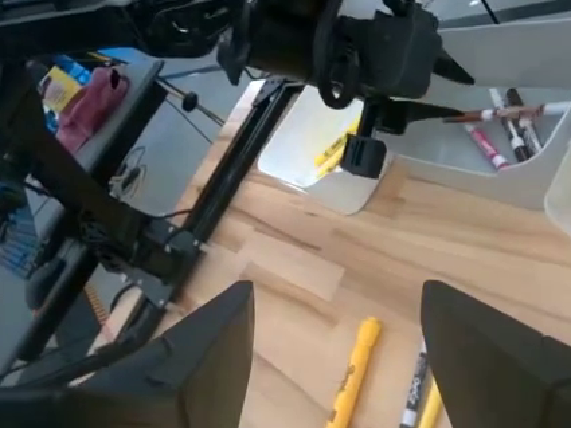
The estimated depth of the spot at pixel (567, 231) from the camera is 28.8 centimetres.
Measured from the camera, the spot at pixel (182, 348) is 6.8 centimetres away.
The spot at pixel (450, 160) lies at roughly 45.4 centimetres from the camera.
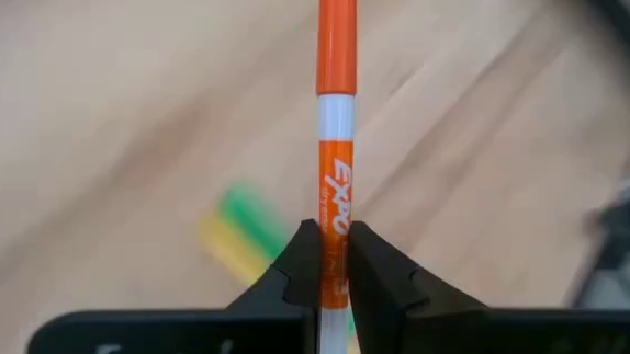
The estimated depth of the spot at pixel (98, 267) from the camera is 19.5 centimetres.
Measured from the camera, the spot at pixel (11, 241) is 18.3 centimetres away.
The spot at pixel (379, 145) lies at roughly 27.2 centimetres from the camera.
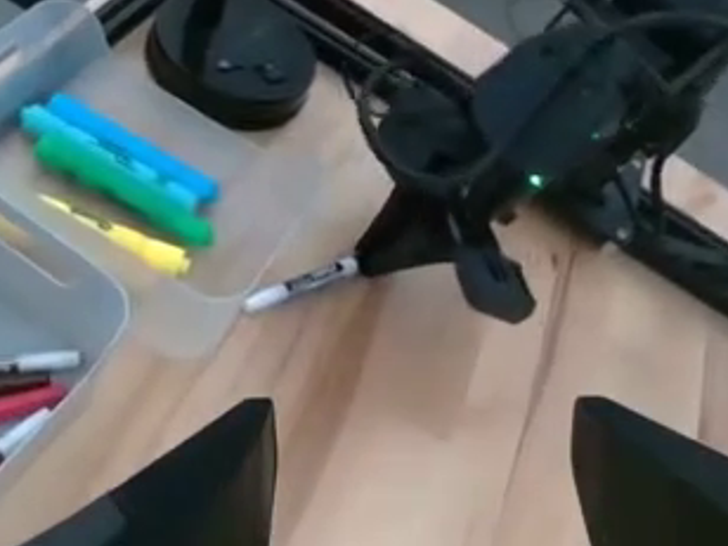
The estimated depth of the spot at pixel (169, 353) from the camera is 43.9 centimetres.
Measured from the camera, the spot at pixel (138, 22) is 58.0 centimetres away.
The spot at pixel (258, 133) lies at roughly 57.3 centimetres from the camera.
